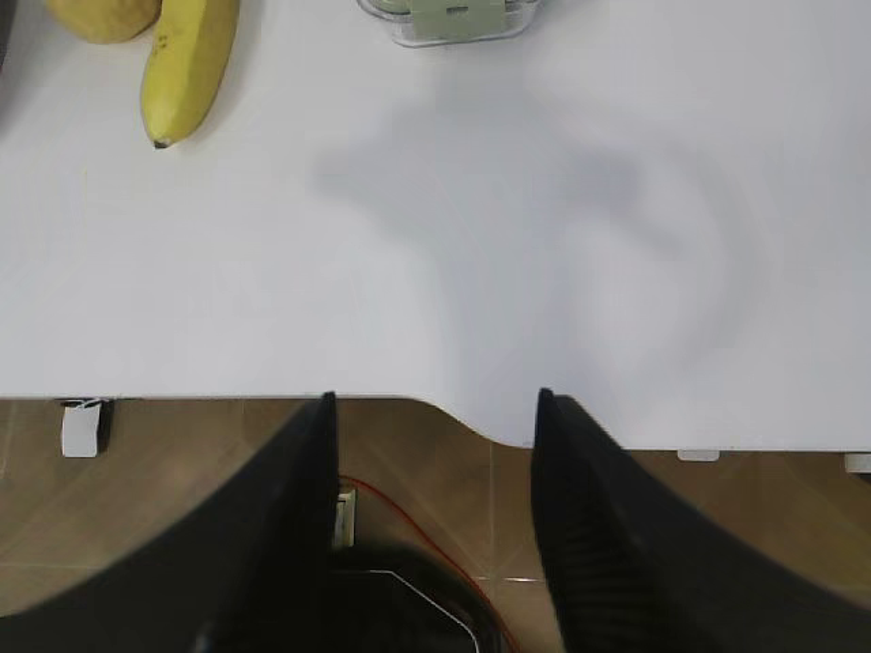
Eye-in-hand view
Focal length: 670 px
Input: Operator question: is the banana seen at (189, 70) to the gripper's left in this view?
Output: yes
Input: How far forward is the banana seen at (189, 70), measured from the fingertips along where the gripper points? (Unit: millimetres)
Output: 278 millimetres
